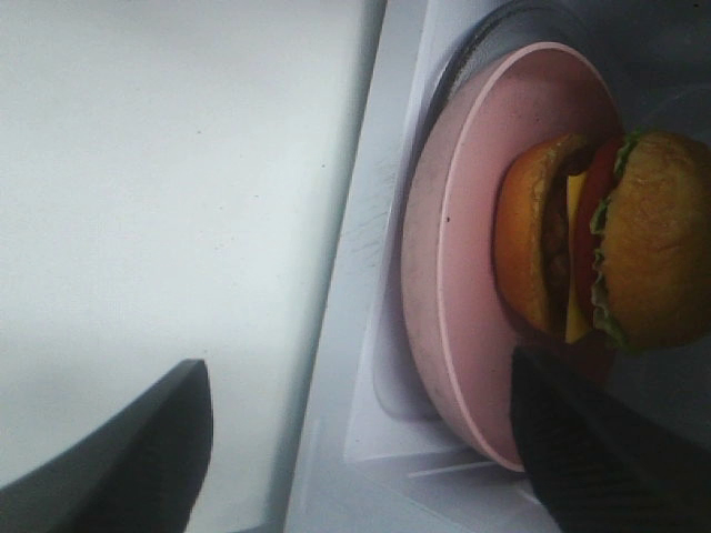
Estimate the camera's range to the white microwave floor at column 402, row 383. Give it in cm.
Looks like 25 cm.
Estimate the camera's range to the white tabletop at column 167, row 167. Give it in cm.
Looks like 22 cm.
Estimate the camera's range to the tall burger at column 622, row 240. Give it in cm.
Looks like 23 cm.
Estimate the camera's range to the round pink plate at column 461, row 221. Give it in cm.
Looks like 27 cm.
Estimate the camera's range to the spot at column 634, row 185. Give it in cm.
Looks like 23 cm.
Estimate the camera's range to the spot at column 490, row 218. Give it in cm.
Looks like 28 cm.
